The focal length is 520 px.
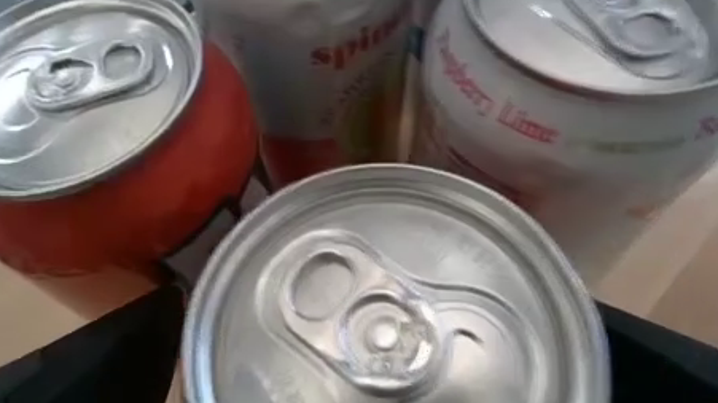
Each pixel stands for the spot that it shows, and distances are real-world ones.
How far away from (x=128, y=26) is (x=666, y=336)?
11.2cm

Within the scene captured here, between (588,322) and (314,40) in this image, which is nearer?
(588,322)

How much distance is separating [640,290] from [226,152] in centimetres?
33.4

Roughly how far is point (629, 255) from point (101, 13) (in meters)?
0.360

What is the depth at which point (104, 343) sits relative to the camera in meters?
0.074

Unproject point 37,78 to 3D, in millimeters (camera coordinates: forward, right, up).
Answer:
(95, -63, 24)

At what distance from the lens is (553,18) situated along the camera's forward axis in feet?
0.336

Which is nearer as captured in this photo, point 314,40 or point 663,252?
point 314,40

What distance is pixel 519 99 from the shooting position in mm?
101

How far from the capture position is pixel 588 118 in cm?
9.9

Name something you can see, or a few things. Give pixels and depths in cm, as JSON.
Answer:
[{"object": "can", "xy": [394, 330], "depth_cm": 6.8}]

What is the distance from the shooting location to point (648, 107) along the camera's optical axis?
96 millimetres

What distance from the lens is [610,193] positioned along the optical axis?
0.112 metres

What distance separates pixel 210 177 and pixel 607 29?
0.079 m

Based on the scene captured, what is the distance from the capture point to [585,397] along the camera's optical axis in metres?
0.068

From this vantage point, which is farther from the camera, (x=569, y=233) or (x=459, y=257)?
(x=569, y=233)

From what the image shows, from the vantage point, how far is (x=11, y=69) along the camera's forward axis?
98 mm

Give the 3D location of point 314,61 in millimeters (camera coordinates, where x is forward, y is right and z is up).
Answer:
(137, -12, 37)
